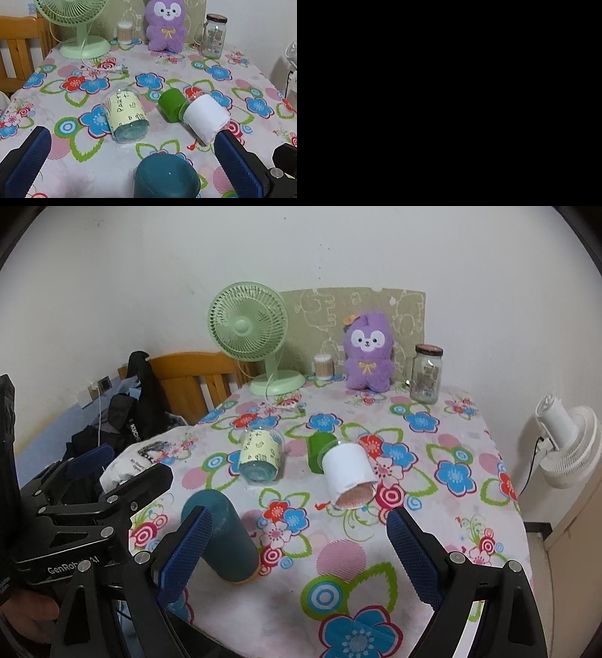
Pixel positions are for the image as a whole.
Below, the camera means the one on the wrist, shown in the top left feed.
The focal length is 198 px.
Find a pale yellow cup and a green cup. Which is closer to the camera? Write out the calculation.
Pale yellow cup: pixel (128, 115), depth ≈ 29.7 cm
Green cup: pixel (171, 109), depth ≈ 34.9 cm
Compare the depths: 29.7 < 34.9
Answer: pale yellow cup
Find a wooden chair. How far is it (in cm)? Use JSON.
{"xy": [1, 46], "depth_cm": 73.1}
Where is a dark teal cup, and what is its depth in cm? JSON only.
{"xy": [165, 191], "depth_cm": 14.4}
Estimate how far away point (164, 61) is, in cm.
59.5
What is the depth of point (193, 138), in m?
0.329
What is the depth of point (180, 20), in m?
0.628
